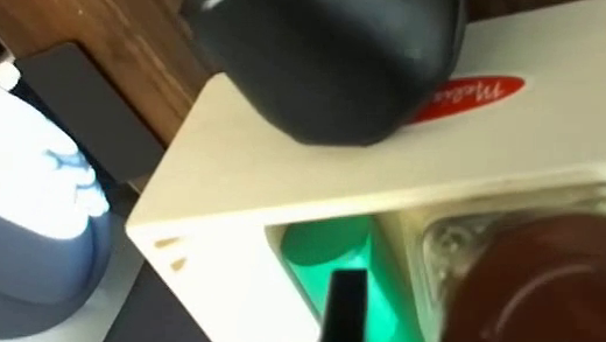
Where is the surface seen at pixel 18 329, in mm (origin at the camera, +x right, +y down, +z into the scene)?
(-525, 297, 1645)

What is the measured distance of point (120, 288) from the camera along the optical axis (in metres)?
1.719

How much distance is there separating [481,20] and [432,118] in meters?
0.041

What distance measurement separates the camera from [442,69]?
174mm

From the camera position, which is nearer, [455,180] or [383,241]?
[455,180]

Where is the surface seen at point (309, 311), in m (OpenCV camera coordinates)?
(0.002, 0.044, 0.266)

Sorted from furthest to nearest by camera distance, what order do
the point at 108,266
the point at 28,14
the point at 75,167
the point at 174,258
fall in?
the point at 108,266 → the point at 75,167 → the point at 28,14 → the point at 174,258

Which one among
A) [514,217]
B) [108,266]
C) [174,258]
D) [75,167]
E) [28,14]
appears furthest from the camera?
[108,266]

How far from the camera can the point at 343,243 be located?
24.7 cm

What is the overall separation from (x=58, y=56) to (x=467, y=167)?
14.2cm

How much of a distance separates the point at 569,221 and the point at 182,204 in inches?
3.85

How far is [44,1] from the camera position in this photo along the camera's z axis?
24.8 centimetres

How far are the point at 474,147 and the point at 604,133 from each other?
26 millimetres

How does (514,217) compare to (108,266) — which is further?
(108,266)

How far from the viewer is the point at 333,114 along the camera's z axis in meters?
0.177

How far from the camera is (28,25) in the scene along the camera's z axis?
0.256 m

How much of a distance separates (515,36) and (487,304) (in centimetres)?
8.8

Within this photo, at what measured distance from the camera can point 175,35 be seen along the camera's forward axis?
24.4 centimetres

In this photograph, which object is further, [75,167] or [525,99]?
[75,167]

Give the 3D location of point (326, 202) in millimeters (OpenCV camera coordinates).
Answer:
(5, 7, 178)

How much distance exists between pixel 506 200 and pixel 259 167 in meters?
0.062

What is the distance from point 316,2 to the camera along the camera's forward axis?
0.532 ft

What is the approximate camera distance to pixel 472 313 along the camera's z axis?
5.17 inches
